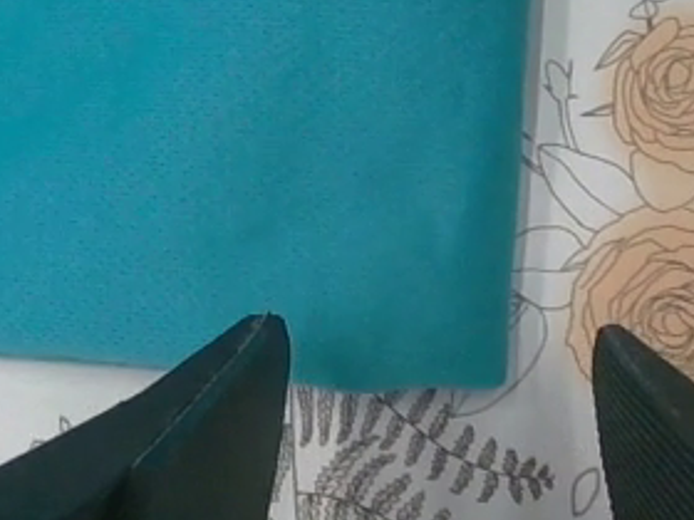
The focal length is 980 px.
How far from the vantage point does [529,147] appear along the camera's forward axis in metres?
0.18

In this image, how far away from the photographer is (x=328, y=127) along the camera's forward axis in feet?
0.59

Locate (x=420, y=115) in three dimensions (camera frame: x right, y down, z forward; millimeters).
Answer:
(14, -27, 177)

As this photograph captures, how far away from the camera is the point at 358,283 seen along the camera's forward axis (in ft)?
0.60

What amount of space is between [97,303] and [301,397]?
0.04m

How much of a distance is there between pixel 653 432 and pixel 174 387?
0.05m

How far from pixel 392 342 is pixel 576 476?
4.2 cm

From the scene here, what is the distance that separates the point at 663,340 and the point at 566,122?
0.04 meters

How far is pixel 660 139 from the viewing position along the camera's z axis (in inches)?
6.80

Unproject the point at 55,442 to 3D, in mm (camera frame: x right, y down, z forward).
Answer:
(-28, 18, 100)

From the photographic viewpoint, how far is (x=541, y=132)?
178mm

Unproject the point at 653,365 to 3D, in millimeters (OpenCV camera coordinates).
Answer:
(38, 13, 119)

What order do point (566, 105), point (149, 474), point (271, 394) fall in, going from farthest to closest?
point (566, 105)
point (271, 394)
point (149, 474)

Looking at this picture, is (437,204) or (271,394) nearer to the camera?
(271,394)

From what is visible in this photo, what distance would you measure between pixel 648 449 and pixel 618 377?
0.02 meters

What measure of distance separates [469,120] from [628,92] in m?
0.03

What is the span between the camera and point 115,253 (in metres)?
0.19

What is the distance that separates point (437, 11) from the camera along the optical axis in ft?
0.57

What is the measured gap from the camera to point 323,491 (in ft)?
0.62

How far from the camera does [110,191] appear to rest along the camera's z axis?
188 mm

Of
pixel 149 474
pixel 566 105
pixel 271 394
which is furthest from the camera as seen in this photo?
pixel 566 105

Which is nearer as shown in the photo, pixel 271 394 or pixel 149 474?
pixel 149 474
